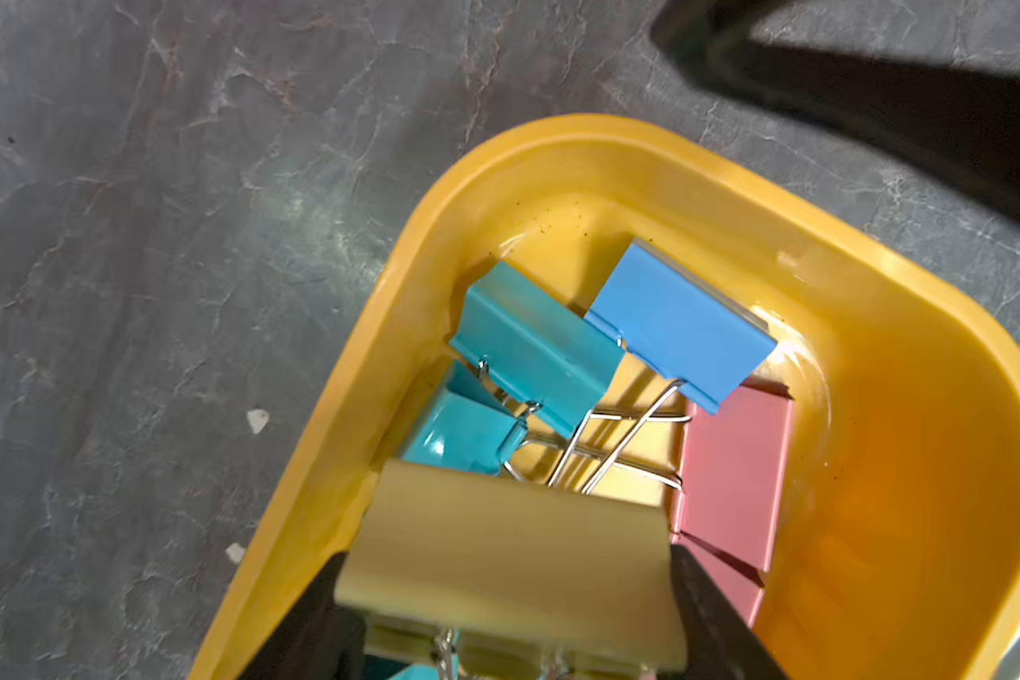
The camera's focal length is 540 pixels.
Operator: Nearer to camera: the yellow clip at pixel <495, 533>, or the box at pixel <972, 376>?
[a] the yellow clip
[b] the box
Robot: [a]
